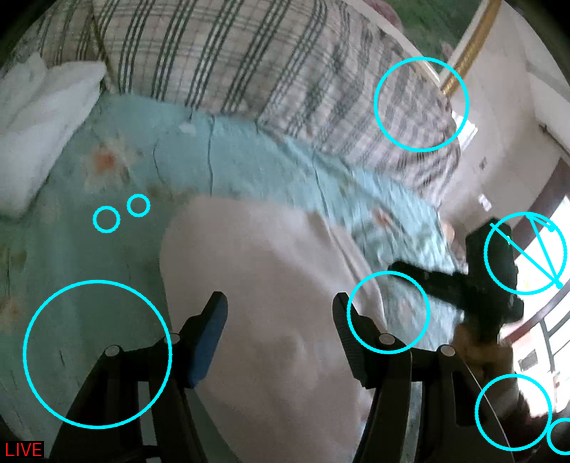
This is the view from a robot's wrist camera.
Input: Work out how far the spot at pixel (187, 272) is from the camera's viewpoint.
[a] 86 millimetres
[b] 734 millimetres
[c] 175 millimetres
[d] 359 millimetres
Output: c
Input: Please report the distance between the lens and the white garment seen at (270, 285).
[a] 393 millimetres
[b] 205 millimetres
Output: b
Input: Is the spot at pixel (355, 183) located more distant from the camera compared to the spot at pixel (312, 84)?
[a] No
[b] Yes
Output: b
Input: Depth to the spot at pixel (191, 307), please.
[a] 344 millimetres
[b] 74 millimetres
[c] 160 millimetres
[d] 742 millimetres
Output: c
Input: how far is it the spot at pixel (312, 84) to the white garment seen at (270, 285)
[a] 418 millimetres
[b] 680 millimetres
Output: a
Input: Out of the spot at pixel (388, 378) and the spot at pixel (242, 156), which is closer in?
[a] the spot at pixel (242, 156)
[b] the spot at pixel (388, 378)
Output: b
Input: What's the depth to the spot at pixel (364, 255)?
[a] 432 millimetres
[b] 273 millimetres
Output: a
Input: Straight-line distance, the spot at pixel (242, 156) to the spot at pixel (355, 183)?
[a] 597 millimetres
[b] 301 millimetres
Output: b
